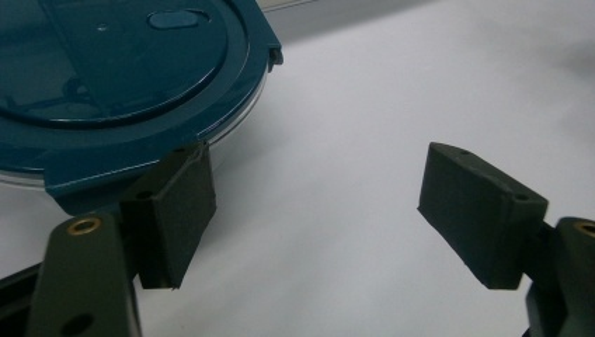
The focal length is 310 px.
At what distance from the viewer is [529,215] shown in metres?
0.07

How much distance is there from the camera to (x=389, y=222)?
0.608 ft

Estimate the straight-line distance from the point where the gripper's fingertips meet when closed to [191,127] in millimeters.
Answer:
49

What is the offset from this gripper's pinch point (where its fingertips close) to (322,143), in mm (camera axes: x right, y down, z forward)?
(12, -12, 100)

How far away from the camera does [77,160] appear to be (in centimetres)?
10.5

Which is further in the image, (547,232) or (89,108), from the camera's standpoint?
(89,108)

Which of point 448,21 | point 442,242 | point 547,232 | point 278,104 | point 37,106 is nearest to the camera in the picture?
point 547,232

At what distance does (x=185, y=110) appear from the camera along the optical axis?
12.6 cm

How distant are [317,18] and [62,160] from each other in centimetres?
24.7

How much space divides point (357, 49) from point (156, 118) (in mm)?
203

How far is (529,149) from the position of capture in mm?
244

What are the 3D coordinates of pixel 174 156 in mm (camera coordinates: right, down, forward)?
(-36, -4, 89)

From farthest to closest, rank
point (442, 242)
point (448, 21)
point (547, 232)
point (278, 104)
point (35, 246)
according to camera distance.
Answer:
point (448, 21)
point (278, 104)
point (442, 242)
point (35, 246)
point (547, 232)

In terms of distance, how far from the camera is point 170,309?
0.458ft

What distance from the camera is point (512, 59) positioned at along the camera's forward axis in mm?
309

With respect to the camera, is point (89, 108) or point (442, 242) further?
point (442, 242)

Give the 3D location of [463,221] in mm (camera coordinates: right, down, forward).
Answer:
(47, 15, 86)

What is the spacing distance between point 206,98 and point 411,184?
5.61 inches

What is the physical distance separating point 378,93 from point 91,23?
0.629 feet

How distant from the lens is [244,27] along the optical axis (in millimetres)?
159

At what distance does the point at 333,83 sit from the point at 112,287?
217 mm

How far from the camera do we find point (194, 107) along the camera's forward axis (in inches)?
5.01

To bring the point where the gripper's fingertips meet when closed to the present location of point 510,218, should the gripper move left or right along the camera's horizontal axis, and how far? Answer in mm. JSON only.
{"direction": "right", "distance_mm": 46}

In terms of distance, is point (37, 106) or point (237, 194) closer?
point (37, 106)

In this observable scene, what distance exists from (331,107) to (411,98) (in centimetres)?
7.2

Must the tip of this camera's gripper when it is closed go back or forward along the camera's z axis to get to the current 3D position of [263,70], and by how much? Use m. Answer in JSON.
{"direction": "forward", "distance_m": 0.035}

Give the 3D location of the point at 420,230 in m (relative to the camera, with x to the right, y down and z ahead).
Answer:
(0.075, 0.038, 0.186)
